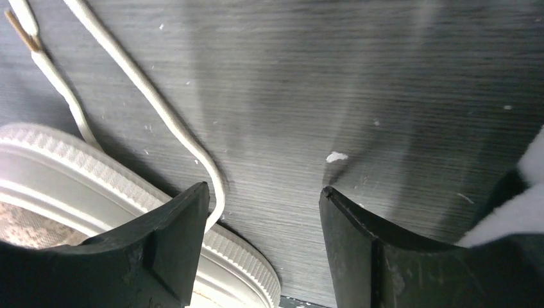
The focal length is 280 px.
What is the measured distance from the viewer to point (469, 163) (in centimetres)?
12.0

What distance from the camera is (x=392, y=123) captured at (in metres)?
0.12

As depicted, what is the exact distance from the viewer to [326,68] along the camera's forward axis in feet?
0.36

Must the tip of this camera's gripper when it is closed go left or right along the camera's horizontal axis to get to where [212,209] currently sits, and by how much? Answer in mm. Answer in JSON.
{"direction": "left", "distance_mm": 37}

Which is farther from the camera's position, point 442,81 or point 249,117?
point 249,117

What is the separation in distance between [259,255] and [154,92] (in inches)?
5.92

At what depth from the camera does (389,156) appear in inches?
5.07

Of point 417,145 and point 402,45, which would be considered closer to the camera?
point 402,45

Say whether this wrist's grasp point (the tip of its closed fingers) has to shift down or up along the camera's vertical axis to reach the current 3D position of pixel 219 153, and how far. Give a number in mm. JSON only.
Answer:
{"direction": "up", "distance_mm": 21}

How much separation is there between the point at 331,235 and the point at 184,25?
108 millimetres

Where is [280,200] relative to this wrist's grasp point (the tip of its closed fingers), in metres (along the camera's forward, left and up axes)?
(0.024, -0.011, -0.009)

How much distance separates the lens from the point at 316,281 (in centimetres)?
23.5

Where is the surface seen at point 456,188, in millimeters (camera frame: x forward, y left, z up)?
(131, -89, -15)

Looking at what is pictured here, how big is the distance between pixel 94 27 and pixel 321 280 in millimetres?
229

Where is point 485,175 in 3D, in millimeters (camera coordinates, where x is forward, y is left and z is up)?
(122, -96, -8)

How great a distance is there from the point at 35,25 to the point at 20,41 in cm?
2.1

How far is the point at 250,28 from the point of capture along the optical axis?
106mm

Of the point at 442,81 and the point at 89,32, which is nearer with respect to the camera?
the point at 442,81

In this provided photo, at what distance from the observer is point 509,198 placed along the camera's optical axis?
12.7 cm

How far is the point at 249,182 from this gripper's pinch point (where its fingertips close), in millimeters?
22

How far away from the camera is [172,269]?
0.10 metres

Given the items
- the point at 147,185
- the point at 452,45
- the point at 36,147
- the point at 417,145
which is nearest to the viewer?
the point at 452,45

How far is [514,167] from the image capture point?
11.5cm

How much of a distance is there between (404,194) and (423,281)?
0.10 meters

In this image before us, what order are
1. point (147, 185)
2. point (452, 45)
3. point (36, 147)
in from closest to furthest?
point (452, 45), point (36, 147), point (147, 185)

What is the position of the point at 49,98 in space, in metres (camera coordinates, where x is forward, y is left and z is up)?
(0.166, 0.132, 0.036)

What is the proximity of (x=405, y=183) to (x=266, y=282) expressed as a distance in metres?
0.15
